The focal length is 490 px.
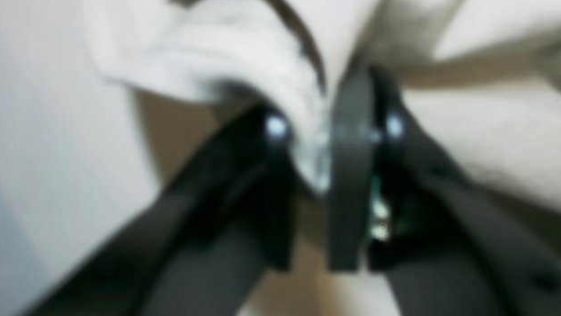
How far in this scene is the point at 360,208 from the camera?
0.322 ft

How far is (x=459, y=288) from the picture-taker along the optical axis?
2.79 inches

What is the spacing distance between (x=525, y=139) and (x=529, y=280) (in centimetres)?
14.3

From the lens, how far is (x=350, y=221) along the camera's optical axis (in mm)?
100

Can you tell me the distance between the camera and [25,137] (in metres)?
0.270

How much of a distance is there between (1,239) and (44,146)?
0.187ft

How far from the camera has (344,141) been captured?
0.095 m

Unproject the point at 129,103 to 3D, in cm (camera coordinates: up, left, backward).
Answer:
(2.9, 7.7, -25.8)

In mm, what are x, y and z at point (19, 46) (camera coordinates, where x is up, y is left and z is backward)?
(59, 136, -265)

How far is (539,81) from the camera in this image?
0.609ft

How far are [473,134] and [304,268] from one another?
0.366 feet

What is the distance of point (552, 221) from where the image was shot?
21.0 centimetres

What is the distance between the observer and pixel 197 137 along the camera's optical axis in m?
0.254

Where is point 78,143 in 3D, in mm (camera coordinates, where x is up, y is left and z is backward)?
(8, 104, -265)

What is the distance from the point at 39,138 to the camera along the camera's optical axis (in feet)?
0.882

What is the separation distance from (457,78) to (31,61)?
215 millimetres
